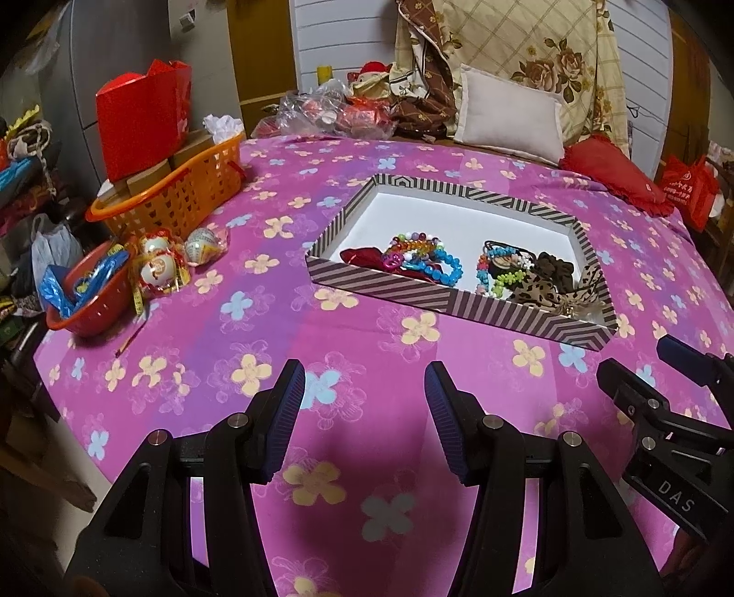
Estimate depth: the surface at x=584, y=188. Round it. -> 50 centimetres
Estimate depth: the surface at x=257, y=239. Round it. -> 37 centimetres
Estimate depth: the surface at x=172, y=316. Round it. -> 28 centimetres
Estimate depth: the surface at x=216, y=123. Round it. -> 42 centimetres
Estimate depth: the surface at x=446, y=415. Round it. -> 9 centimetres
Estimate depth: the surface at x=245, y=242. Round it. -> 37 centimetres
